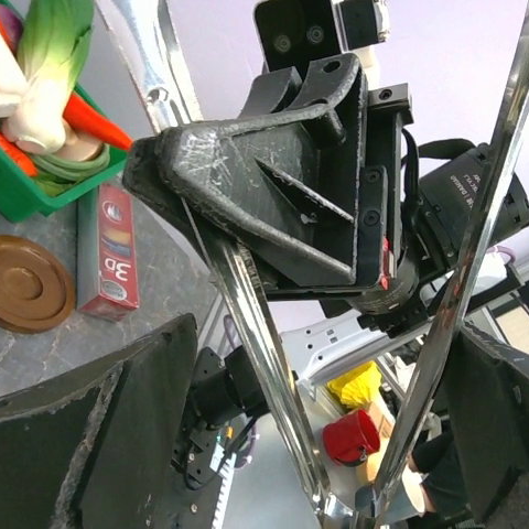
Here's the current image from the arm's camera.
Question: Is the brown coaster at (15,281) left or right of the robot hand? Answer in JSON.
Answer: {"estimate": "left"}

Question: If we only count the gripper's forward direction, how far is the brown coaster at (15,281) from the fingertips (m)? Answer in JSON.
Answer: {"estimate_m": 0.188}

